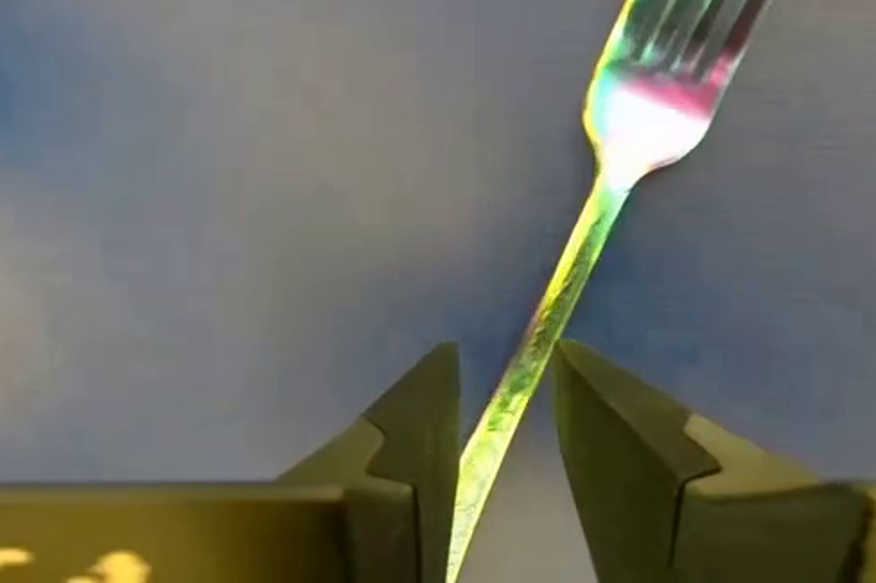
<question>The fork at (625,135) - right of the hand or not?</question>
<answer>Yes.</answer>
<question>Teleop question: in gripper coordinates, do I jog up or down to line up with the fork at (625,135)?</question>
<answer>Move up.</answer>
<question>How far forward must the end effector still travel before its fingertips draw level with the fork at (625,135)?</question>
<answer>0.024 metres from the fingertips.</answer>
